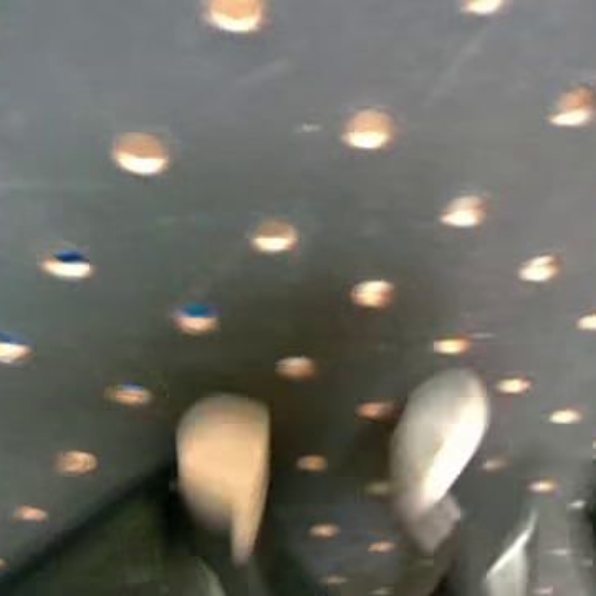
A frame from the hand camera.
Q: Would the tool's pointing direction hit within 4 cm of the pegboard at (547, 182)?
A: no
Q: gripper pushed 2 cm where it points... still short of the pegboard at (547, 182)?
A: no
